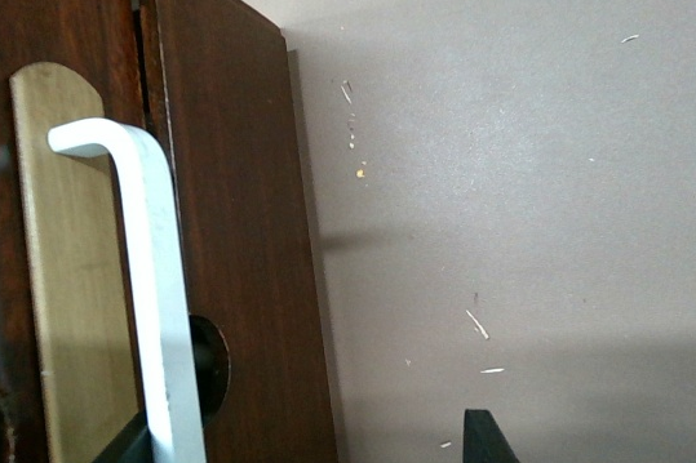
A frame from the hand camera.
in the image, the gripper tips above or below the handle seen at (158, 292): below
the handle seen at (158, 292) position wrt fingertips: left 3.9 centimetres / up 5.0 centimetres / back 3.2 centimetres
